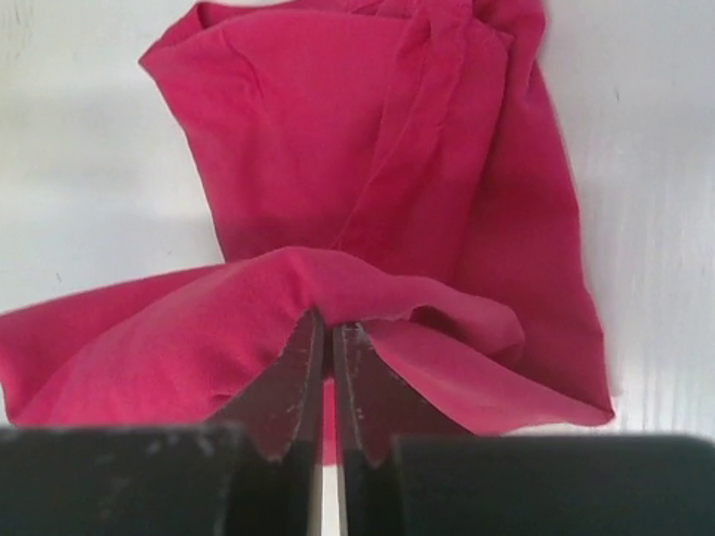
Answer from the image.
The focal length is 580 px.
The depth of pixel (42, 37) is 41.3 cm.
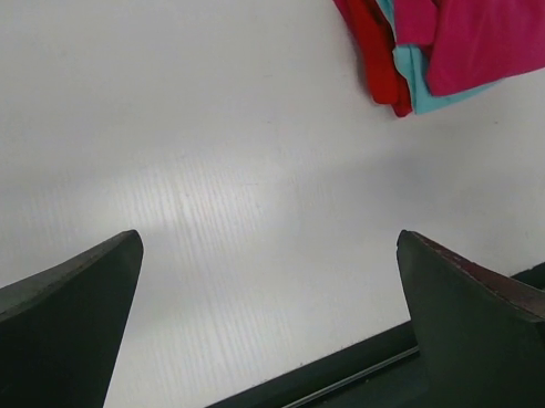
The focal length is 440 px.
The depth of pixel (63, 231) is 32.5 cm.
